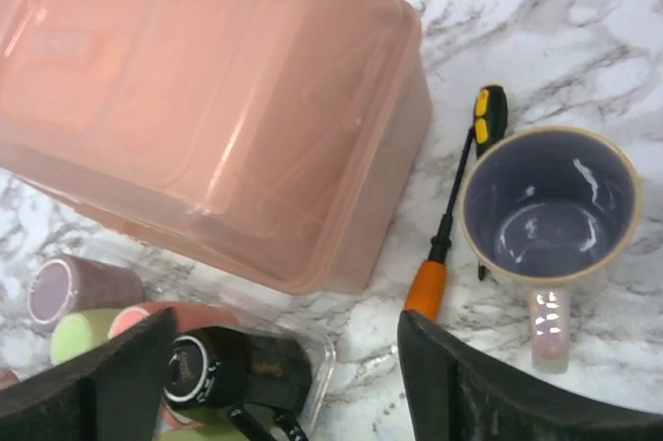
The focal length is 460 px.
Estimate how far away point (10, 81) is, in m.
0.361
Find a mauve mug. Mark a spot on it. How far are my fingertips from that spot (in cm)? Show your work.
Where the fingertips would meet: at (286, 321), depth ≈ 14.9 cm
Mauve mug: at (551, 198), depth ≈ 32.7 cm
Ahead = object depth − fingertip depth = 32.7 − 14.9 = 17.8 cm
Right of the fingertips ≈ 18.2 cm
Down from the fingertips ≈ -6.4 cm
Distance = √(ahead² + right² + down²) = √(17.8² + 18.2² + (-6.4)²) = 26.2 cm
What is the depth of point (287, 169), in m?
0.266
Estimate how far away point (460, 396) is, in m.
0.091
